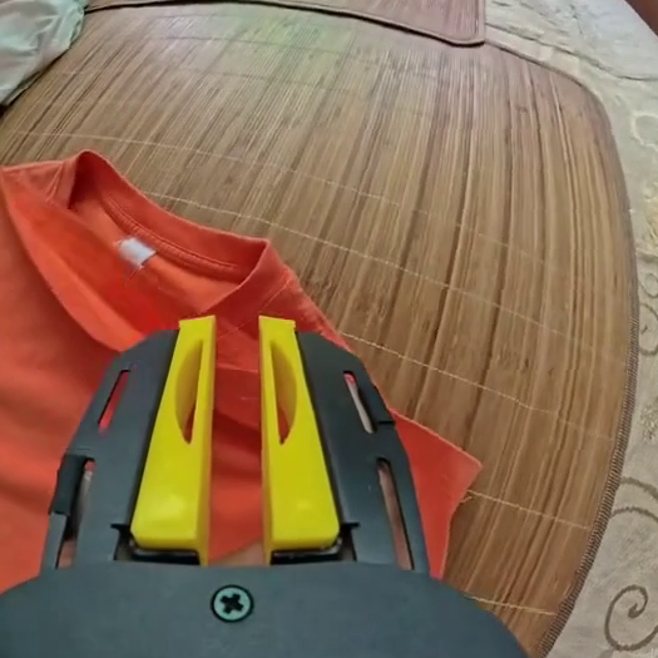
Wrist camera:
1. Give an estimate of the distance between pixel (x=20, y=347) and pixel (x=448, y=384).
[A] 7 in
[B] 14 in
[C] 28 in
[B]
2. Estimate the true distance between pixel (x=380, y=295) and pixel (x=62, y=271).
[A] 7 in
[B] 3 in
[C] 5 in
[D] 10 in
[D]
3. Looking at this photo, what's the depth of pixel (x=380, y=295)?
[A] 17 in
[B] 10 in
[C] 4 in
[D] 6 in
[B]
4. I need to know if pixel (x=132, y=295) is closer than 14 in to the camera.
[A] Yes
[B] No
[A]
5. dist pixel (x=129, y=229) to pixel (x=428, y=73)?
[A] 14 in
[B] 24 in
[A]
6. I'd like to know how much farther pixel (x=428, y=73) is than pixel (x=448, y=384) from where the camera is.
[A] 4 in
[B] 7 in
[A]
